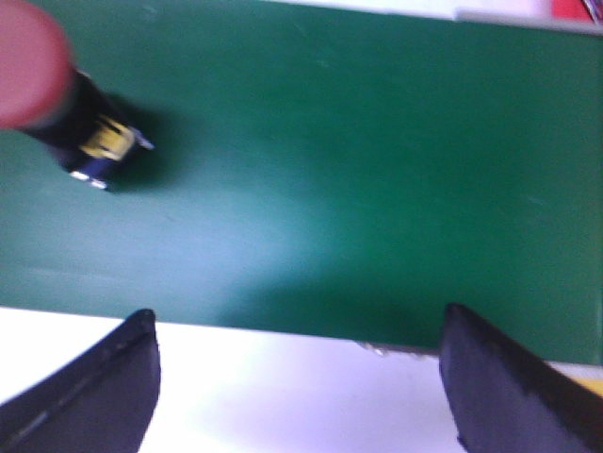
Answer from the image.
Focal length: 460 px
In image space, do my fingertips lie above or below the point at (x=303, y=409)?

above

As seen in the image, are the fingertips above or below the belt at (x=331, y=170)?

below

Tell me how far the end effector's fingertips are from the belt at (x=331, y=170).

approximately 4.2 inches

